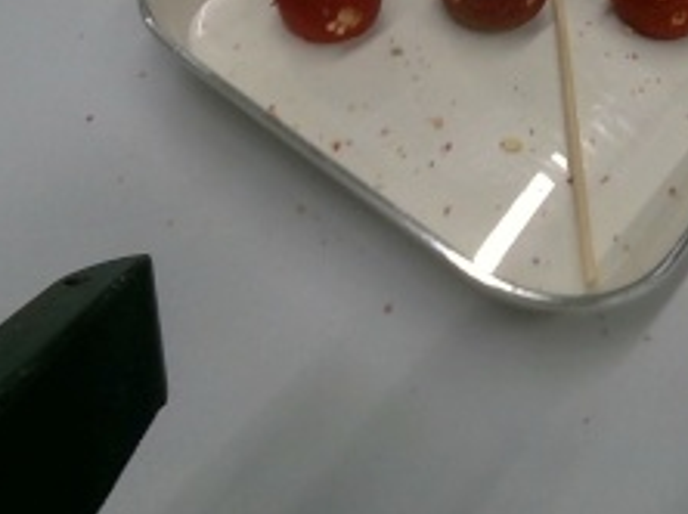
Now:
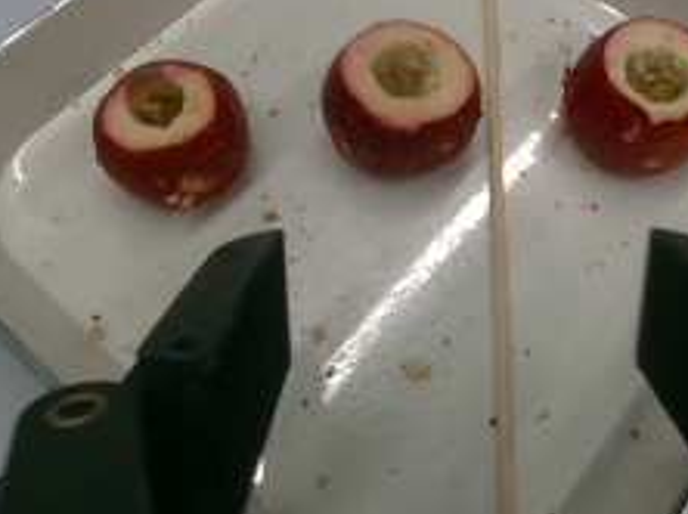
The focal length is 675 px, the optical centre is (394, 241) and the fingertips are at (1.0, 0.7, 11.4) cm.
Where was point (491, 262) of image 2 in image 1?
[561, 86]
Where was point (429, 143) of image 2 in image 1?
out of view
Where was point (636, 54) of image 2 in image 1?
out of view
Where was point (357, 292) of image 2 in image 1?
[464, 99]
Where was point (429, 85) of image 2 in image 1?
out of view
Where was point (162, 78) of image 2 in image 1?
out of view
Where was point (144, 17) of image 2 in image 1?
out of view
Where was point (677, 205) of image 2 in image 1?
out of view
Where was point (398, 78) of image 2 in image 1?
out of view
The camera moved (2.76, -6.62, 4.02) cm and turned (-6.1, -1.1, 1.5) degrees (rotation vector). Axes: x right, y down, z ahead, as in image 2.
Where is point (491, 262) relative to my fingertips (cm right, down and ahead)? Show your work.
Match in image 1: (561, 86)
Lens distortion: small
With the camera's turn undone = (561, 86) rotated by (6.1, 1.1, -1.5) degrees = (575, 2)
Shift in y = 2 - 262 = -260 px
Pixels from centre = 2 - 241 = -239 px
Depth = (focal length * move down - pixels from centre * move ahead) / shift = (675 * (-6.62) - (-239) * 4.02) / (-260) = (-4468.5 - (-960.78)) / (-260) = -3507.72 / (-260) = 13.5 cm
Right of the camera = (x - centre x) * depth / focal length = (491 - 394) * 13.5 / 675 = 1.9 cm
Down from the camera = (y - centre y) * depth / focal length = (262 - 241) * 13.5 / 675 = 0.4 cm
From the fingertips = (right, down, depth) - fingertips = (1.9, 0.4, 13.5) - (1.0, 0.7, 11.4) = (0.9, -0.3, 2.1) cm
Between the fingers? no
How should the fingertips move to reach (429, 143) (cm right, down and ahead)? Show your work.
Match in image 1: out of view, so can't triangulate
Estimated depth ≈ 12.7 cm
Right of the camera = (x - centre x) * depth / focal length = (429 - 394) * 12.7 / 675 = 0.7 cm
Down from the camera = (y - centre y) * depth / focal length = (143 - 241) * 12.7 / 675 = -1.8 cm
From the fingertips = (right, down, depth) - fingertips = (0.7, -1.8, 12.7) - (1.0, 0.7, 11.4) = (-0.3, -2.5, 1.3) cm
Between the fingers? no
